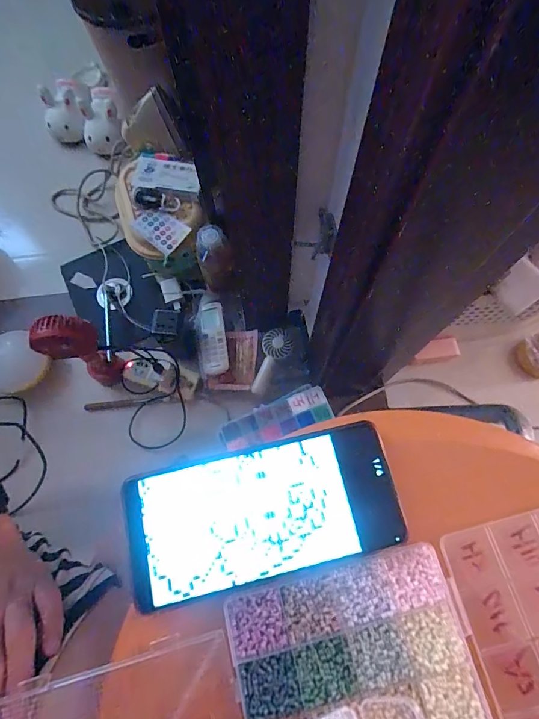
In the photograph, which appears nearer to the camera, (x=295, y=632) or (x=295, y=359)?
(x=295, y=632)

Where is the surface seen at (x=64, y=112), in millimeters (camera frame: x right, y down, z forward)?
(-425, -511, 779)

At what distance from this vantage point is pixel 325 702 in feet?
0.67

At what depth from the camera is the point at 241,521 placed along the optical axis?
0.23m

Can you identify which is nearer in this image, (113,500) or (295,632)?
(295,632)

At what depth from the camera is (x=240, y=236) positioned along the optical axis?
24.80 inches

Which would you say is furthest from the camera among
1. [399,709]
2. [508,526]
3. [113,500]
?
[113,500]

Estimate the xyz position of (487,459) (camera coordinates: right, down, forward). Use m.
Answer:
(0.150, 0.069, 0.260)

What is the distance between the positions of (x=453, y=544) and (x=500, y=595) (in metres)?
0.04

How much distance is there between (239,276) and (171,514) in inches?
19.83

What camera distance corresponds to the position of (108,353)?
0.67 metres

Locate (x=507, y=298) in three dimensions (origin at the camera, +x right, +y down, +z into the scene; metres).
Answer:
(0.311, -0.080, 0.492)

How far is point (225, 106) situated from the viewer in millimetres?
674

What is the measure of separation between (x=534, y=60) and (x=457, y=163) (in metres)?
0.10

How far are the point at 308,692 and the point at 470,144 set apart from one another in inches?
19.24

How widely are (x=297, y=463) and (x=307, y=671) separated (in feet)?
0.37

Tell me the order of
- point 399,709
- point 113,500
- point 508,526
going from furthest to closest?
point 113,500 > point 508,526 > point 399,709

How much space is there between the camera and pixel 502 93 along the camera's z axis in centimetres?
34.5

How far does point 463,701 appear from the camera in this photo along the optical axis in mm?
207

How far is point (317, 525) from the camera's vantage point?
0.757 feet

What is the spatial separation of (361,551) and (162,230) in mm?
601

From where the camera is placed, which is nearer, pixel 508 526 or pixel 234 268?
pixel 508 526

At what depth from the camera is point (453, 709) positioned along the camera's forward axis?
0.675 ft
